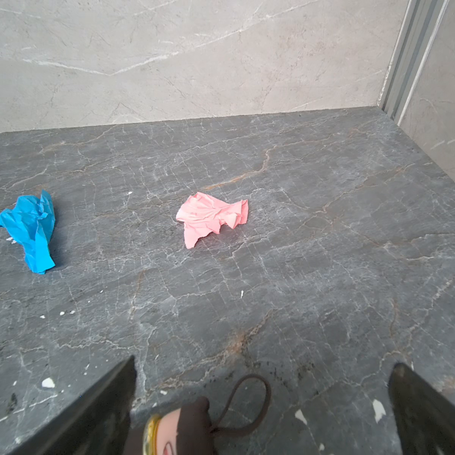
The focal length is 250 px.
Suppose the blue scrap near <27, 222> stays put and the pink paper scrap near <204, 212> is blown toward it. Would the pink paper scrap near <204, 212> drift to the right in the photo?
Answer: no
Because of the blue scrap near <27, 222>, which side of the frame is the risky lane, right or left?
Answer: left
